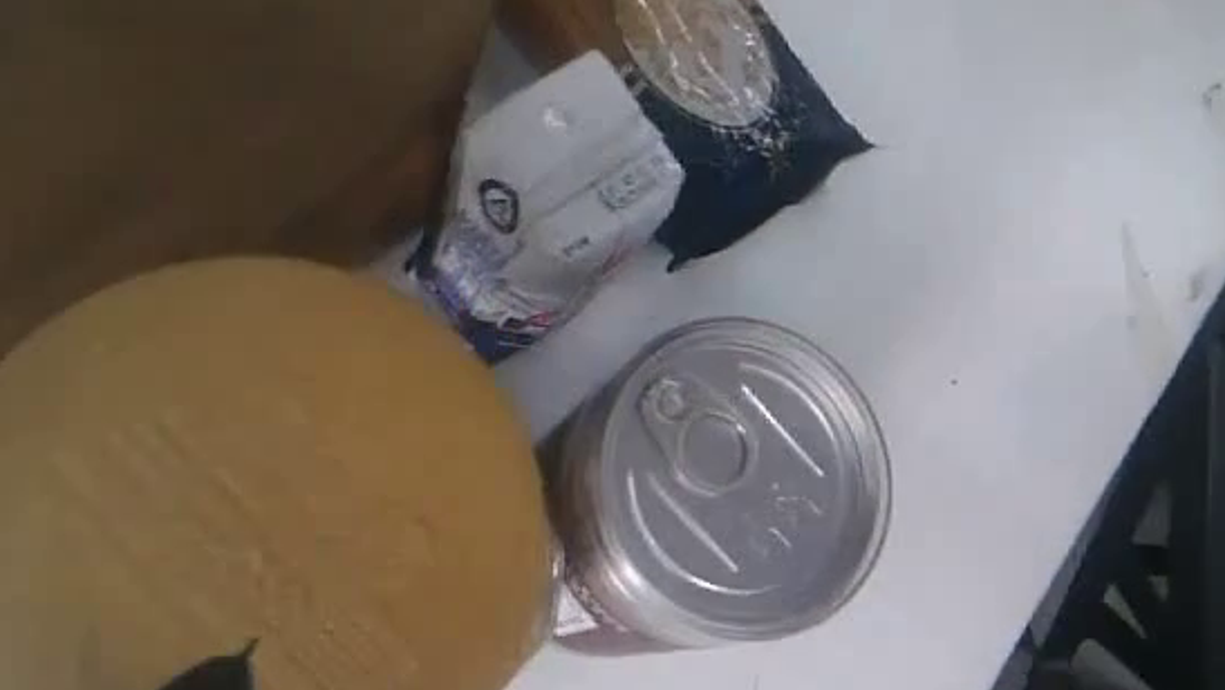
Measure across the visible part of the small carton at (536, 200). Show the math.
True size ≈ 5.3 cm
Opposite edges: (469, 129), (609, 277)
Size in the image = √((609 − 469)² + (277 − 129)²) = 204 px
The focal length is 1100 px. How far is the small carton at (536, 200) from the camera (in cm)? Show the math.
Distance = focal length × true size ÷ size in the image = 1100 × 5.3 ÷ 204 = 28.6 cm
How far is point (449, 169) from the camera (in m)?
0.290
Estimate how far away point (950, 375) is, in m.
0.420
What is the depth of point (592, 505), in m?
0.242
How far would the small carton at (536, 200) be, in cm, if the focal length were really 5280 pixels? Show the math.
Distance = focal length × true size ÷ size in the image = 5280 × 5.3 ÷ 204 = 137.2 cm
